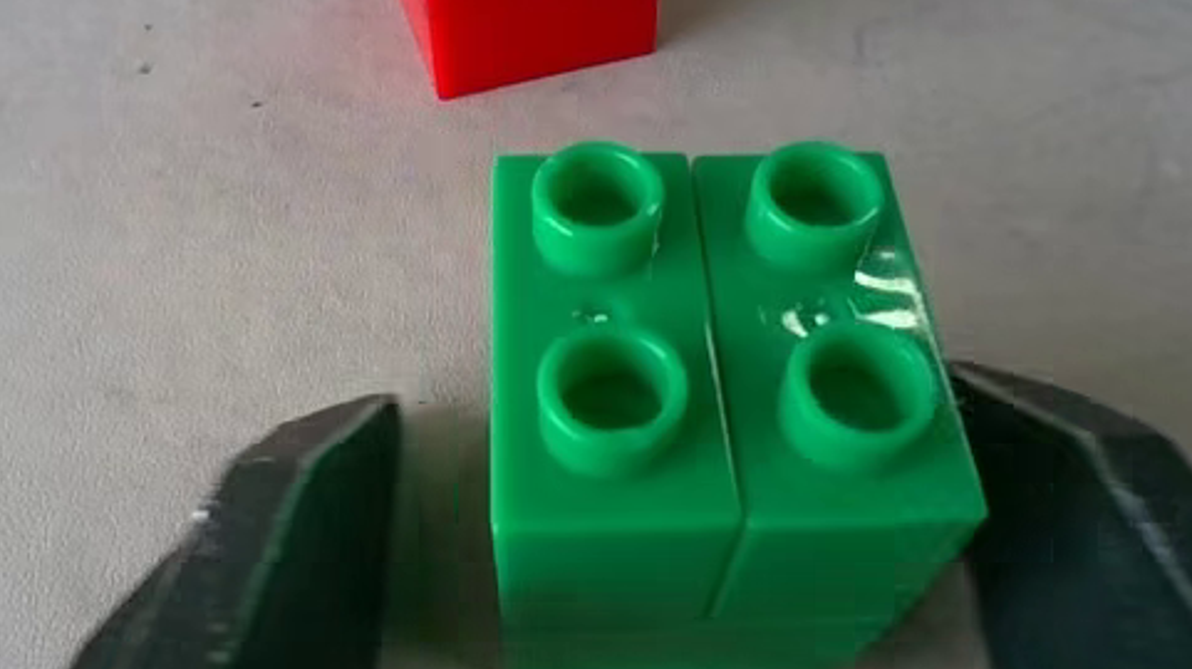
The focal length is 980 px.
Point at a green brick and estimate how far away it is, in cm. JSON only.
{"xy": [613, 489], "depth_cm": 7.1}
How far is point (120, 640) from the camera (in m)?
0.06
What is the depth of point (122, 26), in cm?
13.1
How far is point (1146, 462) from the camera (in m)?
0.07
